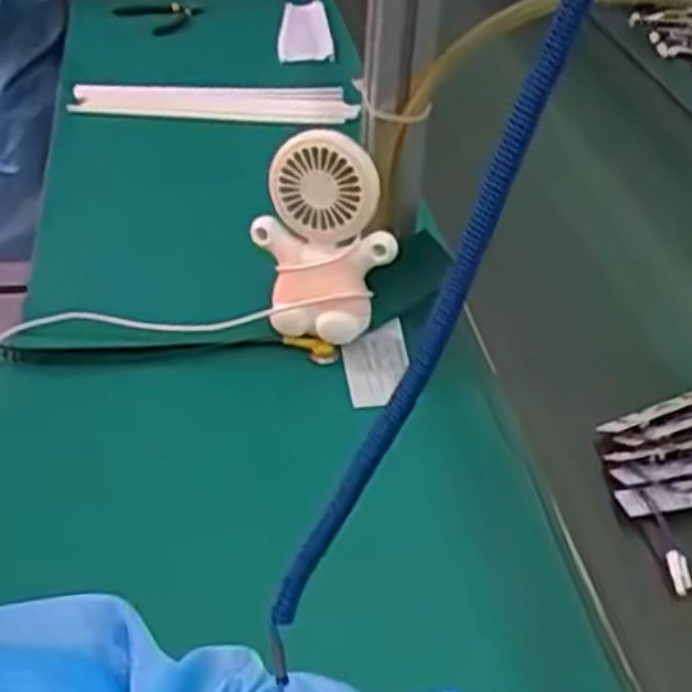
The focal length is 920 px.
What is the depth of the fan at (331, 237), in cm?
67.5
